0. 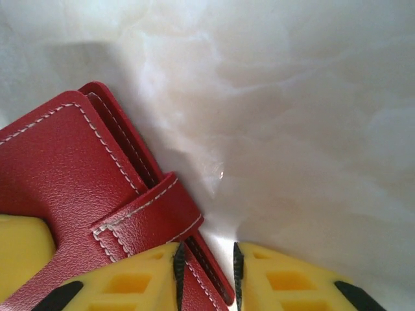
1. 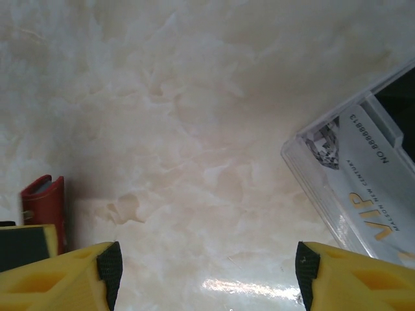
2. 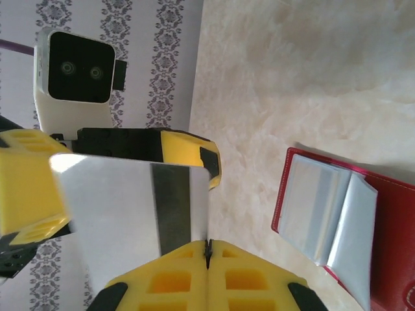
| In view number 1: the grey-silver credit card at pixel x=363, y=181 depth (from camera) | 11.9 cm. |
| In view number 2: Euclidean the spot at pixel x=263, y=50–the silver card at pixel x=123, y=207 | 34.2 cm. |
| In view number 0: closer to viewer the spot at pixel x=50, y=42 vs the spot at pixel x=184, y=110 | The spot at pixel x=184, y=110. |
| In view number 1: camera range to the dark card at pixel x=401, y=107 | 10.0 cm. |
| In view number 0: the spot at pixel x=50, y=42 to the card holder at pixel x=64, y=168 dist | 5.7 cm. |
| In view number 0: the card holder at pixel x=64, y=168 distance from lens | 9.1 cm. |
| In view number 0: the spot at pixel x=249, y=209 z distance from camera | 8.4 cm. |
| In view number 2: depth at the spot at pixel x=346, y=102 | 23.5 cm. |
